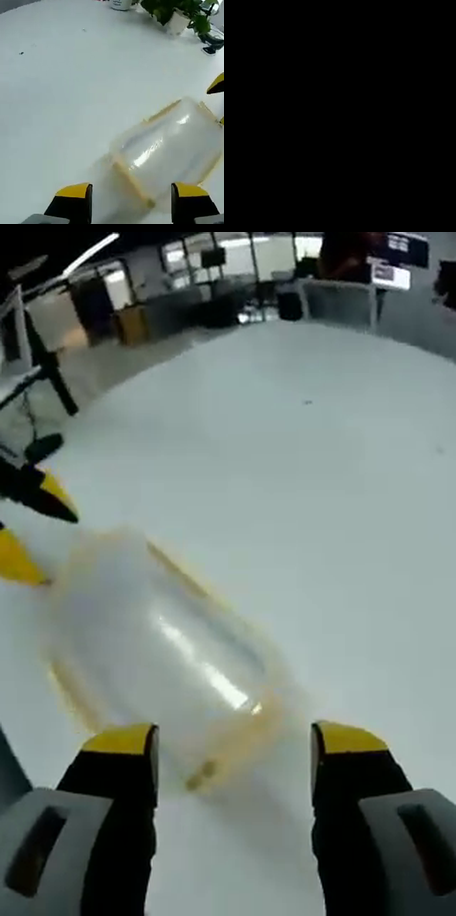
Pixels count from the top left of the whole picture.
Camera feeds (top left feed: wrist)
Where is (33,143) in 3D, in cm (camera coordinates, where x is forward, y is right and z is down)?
(20.3, -12.7, 4.8)

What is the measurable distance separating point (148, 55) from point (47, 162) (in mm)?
363

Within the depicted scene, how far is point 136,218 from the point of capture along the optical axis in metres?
0.167

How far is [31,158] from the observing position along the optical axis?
19.1cm

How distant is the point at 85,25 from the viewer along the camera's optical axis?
1.403 feet

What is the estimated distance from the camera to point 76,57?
32.5 cm

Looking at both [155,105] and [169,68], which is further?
[169,68]

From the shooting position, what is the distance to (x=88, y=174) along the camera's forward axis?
0.642 feet

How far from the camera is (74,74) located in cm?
29.4

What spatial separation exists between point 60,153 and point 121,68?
0.742 ft

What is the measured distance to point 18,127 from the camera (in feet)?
0.693

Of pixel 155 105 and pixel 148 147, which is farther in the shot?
pixel 155 105

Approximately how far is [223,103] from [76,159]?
434 mm

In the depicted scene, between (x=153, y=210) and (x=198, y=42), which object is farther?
(x=198, y=42)

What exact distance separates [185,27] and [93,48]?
15.66 inches

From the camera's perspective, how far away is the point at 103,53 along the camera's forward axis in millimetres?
352

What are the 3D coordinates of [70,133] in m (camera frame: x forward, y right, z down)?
(0.224, -0.066, 0.034)
